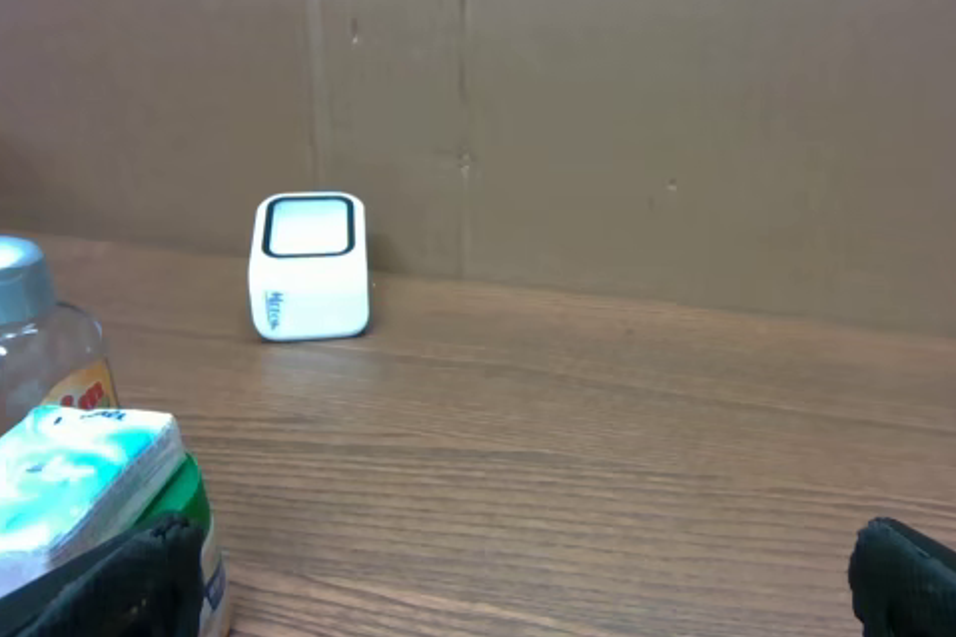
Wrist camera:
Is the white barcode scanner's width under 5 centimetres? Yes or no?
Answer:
no
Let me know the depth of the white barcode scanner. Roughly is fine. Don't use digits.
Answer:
fifty-one centimetres
